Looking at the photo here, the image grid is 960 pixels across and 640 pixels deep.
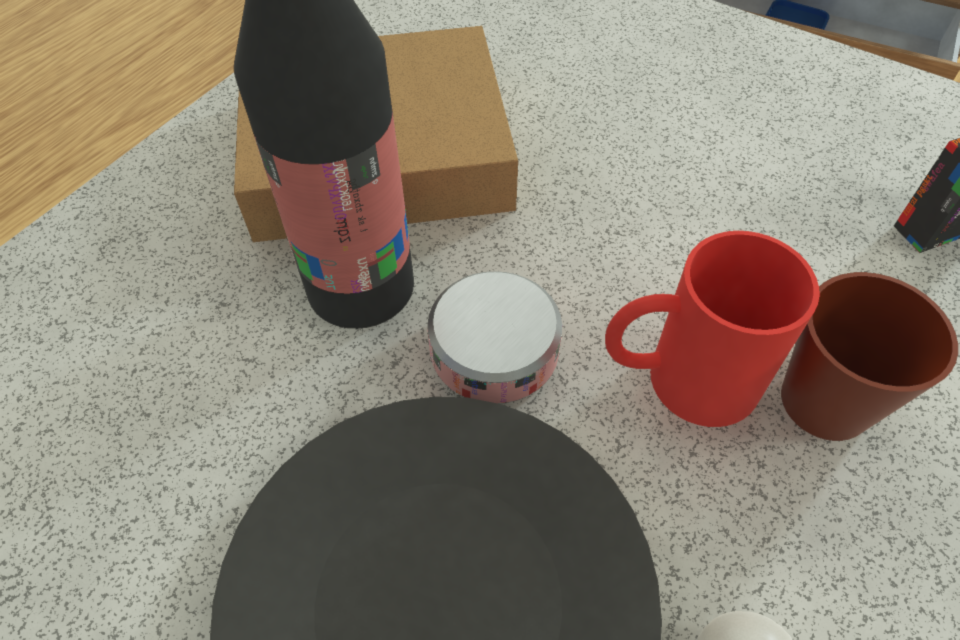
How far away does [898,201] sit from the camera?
1.879 feet

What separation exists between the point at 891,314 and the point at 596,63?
35.4cm

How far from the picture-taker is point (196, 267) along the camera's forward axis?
541 millimetres

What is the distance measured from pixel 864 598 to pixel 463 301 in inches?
11.09

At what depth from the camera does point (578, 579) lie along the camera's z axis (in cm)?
40.4

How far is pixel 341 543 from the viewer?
42.0 cm

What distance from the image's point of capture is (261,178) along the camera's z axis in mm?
518

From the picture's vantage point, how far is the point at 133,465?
45.3cm

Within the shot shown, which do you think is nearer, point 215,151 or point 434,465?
point 434,465

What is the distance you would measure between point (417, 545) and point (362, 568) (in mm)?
32

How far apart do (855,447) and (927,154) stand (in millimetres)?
288

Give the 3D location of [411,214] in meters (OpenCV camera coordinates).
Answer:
(-0.051, -0.078, 0.555)

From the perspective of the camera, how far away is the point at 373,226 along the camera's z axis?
43.6 cm

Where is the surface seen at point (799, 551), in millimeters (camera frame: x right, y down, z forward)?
(179, 130, 420)

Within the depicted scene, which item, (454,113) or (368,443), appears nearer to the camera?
(368,443)

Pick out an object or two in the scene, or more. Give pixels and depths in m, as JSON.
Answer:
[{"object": "cup", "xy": [869, 345], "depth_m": 0.459}]

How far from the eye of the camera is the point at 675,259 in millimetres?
542
